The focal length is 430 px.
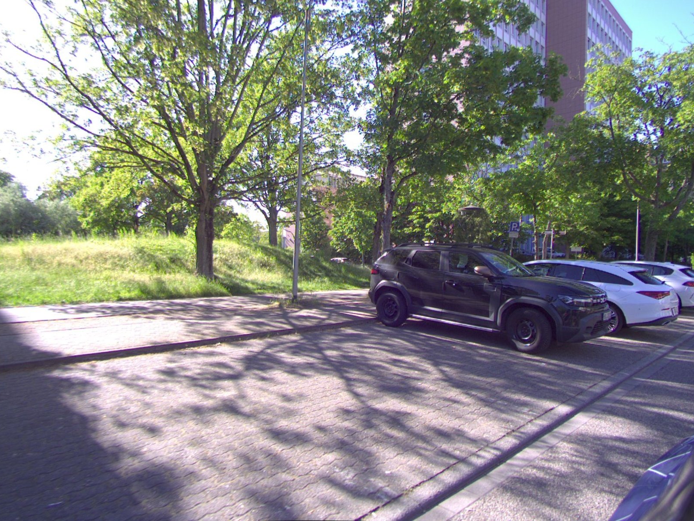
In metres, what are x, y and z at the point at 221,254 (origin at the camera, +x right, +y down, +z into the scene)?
(-5.35, -0.25, 18.01)

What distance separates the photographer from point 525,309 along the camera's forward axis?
22.8 feet

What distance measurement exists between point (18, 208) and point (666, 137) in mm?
53368

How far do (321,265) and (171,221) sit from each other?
2356 cm

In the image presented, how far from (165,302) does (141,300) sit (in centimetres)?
112

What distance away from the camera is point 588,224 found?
37212 millimetres

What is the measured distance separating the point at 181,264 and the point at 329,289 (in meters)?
5.78

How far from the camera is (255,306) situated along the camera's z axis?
10.1m

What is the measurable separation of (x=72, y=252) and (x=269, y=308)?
9303mm

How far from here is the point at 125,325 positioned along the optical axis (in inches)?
280

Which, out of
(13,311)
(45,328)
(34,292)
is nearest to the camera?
(45,328)

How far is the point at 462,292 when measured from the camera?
7.68 m

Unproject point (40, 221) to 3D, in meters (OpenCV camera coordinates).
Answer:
(-34.44, -4.23, 46.13)

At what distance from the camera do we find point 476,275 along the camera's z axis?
24.9ft

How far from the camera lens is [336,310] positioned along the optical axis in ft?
31.9

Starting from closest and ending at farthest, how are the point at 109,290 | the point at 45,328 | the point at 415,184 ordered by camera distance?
the point at 45,328, the point at 109,290, the point at 415,184

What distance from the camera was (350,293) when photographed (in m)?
14.1

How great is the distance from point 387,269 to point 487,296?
2155 millimetres

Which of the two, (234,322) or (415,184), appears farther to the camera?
(415,184)

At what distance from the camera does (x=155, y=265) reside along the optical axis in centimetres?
1534

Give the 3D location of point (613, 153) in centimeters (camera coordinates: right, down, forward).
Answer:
(949, -369, 1609)

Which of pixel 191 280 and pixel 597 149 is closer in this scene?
pixel 191 280

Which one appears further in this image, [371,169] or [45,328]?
[371,169]
